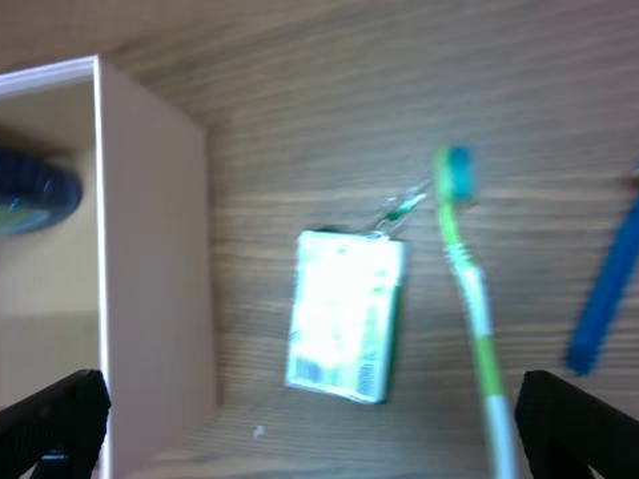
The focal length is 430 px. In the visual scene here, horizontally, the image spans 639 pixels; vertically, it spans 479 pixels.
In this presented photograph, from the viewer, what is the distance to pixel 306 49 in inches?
10.98

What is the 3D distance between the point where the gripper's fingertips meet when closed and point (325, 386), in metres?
0.143

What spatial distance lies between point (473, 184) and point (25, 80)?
0.240 m

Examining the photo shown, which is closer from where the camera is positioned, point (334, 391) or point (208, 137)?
point (334, 391)

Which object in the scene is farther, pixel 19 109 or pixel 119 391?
pixel 19 109

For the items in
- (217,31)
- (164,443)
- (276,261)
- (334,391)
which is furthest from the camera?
(217,31)

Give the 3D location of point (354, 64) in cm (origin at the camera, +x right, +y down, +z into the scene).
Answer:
(2.2, -11.0, 27.1)

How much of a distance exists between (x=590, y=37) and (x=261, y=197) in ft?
0.688

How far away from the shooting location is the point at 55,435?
0.251 ft

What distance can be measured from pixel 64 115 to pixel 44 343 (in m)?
0.165

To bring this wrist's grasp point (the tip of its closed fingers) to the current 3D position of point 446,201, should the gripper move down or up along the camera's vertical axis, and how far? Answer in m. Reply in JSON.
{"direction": "up", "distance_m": 0.056}

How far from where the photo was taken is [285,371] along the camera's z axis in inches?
10.37

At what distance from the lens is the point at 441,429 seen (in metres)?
0.242

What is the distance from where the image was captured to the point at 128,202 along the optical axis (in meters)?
0.196

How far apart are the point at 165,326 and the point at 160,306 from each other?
1.1cm

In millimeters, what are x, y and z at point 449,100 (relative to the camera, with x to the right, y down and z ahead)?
(77, -82, 257)

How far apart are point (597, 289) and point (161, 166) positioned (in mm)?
240

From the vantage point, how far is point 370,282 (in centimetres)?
23.0

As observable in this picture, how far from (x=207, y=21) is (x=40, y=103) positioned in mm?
128

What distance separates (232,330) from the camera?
0.273 metres

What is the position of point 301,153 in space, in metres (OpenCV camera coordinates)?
(-0.012, -0.054, 0.274)

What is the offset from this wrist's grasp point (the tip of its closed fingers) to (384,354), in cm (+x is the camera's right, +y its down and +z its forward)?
(3.7, 2.6, 13.2)

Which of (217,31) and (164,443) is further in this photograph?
(217,31)

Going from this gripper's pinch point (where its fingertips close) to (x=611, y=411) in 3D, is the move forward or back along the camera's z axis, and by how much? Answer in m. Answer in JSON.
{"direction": "back", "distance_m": 0.022}

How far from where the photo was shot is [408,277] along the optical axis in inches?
9.96

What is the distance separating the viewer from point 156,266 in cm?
21.3

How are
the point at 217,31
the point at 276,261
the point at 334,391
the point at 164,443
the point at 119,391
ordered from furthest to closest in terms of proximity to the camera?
the point at 217,31
the point at 276,261
the point at 334,391
the point at 164,443
the point at 119,391
